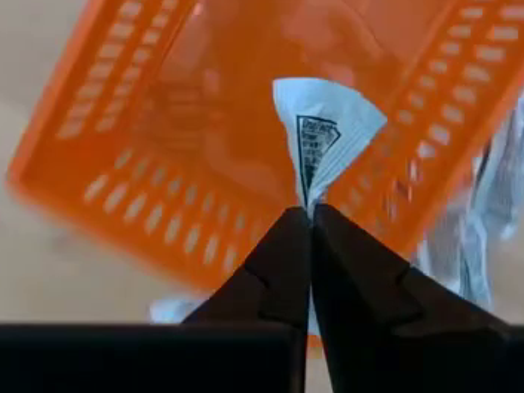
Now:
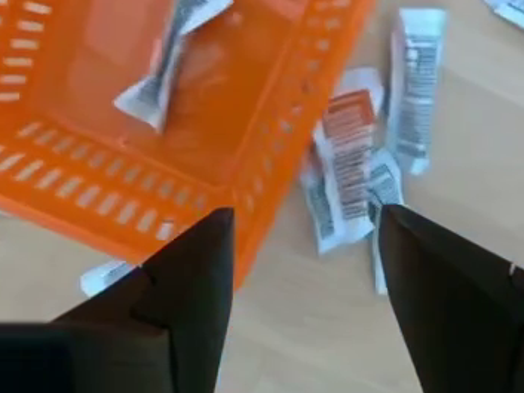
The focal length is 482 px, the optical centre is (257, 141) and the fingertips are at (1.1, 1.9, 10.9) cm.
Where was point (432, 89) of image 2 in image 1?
out of view
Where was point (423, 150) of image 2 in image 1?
[515, 217]
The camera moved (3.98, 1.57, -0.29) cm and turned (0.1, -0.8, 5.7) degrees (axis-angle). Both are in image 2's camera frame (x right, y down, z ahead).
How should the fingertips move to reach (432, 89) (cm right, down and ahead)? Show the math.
Same point in image 1: out of view, so can't triangulate
Depth by eye: about 17.7 cm
Right of the camera = (x - centre x) * depth / focal length = (432 - 257) * 17.7 / 482 = 6.4 cm
Down from the camera = (y - centre y) * depth / focal length = (89 - 141) * 17.7 / 482 = -1.9 cm
From the fingertips = (right, down, depth) - fingertips = (6.4, -1.9, 17.7) - (1.1, 1.9, 10.9) = (5.3, -3.8, 6.8) cm
Between the fingers? no
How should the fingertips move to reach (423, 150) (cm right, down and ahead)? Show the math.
Same point in image 1: (515, 217)
Lens distortion: small
With the camera's turn undone = (515, 217) rotated by (-0.1, 0.8, -5.7) degrees = (530, 192)
Shift in x = 530 - 423 = 107 px
Pixels from centre = 530 - 257 = 273 px
Depth = (focal length * move right - pixels from centre * move ahead) / shift = (482 * 3.98 - 273 * (-0.29)) / 107 = (1918.36 - (-79.17)) / 107 = 1997.53 / 107 = 18.7 cm
Right of the camera = (x - centre x) * depth / focal length = (423 - 257) * 18.7 / 482 = 6.4 cm
Down from the camera = (y - centre y) * depth / focal length = (150 - 141) * 18.7 / 482 = 0.3 cm
From the fingertips = (right, down, depth) - fingertips = (6.4, 0.3, 18.7) - (1.1, 1.9, 10.9) = (5.3, -1.6, 7.8) cm
Between the fingers? no
